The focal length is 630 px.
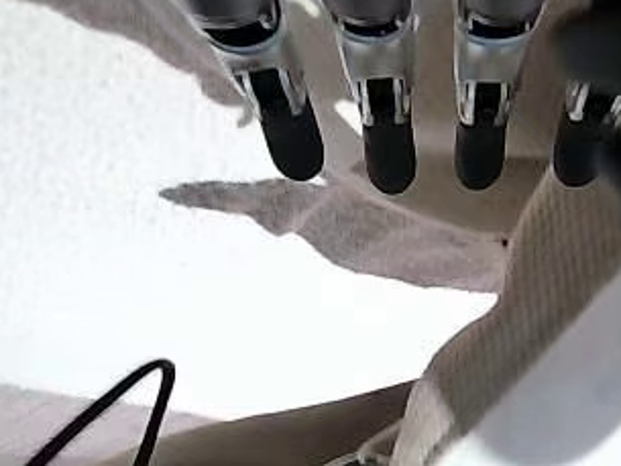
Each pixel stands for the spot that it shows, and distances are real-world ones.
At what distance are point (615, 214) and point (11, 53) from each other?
8.99 inches

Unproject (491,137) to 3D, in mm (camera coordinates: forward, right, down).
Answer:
(195, 56, -29)

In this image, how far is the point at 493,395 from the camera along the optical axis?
203 millimetres

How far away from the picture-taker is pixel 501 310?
205 mm

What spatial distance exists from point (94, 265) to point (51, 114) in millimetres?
104

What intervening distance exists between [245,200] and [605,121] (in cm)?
23.1

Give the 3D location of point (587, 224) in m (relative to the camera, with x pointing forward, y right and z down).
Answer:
(0.178, 0.080, -0.003)

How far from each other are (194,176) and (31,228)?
3.42 inches

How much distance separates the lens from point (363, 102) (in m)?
0.185

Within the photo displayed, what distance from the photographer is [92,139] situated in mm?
311

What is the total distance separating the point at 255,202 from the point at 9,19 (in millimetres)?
137

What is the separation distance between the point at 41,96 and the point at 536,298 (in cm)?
21.5

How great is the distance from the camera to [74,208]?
1.119ft

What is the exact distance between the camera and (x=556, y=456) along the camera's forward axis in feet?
0.644

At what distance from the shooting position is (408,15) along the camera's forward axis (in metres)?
0.144

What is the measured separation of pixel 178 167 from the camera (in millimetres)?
332

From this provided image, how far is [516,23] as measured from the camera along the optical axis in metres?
0.135

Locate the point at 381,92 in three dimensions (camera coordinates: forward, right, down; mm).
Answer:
(184, 21, -38)
